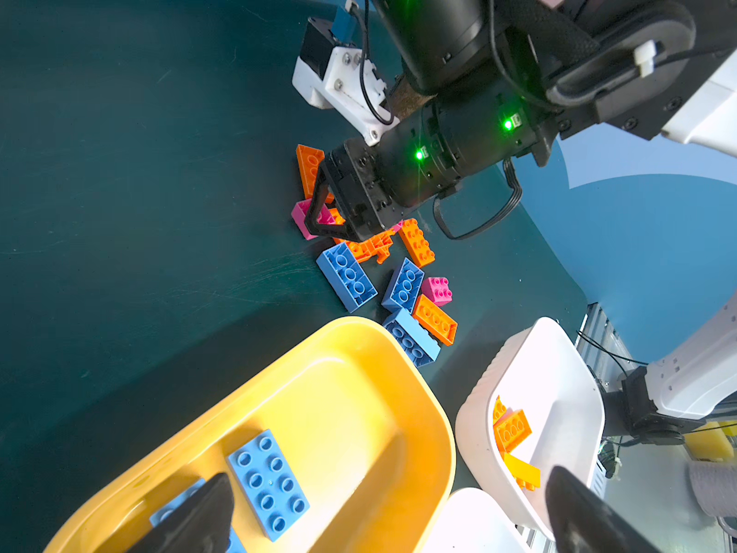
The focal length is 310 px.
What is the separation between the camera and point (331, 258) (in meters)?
0.329

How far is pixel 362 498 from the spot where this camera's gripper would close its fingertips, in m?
0.211

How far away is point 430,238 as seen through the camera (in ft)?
1.479

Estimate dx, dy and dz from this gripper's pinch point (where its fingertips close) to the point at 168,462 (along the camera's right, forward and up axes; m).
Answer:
(-0.126, 0.099, -0.047)

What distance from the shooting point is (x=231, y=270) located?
28.5cm

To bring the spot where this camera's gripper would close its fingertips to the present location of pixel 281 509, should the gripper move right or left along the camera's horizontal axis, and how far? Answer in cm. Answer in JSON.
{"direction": "left", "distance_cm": 6.6}

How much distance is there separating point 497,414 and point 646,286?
52.4 cm

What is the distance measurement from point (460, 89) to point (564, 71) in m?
0.054

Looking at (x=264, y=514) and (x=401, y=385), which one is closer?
(x=264, y=514)

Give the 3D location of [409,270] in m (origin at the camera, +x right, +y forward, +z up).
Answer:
(0.050, 0.373, 0.004)

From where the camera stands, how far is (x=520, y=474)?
321 mm

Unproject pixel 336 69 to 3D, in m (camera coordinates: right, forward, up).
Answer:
(-0.023, 0.243, 0.141)

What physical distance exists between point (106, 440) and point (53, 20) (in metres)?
0.322

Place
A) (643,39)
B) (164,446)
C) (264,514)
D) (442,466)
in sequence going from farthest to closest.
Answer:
1. (442,466)
2. (264,514)
3. (164,446)
4. (643,39)

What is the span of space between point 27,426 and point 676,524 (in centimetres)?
93.3

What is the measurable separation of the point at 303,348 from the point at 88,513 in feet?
0.414

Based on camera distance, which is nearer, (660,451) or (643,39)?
(643,39)

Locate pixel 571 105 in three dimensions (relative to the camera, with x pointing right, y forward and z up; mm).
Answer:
(101, 155, 79)

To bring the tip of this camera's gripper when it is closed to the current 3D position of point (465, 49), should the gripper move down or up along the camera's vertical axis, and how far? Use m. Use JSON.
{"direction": "up", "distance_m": 0.163}

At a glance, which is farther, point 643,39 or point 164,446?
point 164,446

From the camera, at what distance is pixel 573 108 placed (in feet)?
0.536

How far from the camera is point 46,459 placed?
18.6 centimetres

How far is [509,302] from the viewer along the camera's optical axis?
1.632 feet

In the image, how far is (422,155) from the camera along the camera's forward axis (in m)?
0.211

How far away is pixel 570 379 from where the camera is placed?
0.440 meters

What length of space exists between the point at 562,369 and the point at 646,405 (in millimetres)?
106

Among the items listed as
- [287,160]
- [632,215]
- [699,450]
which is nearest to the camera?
[287,160]
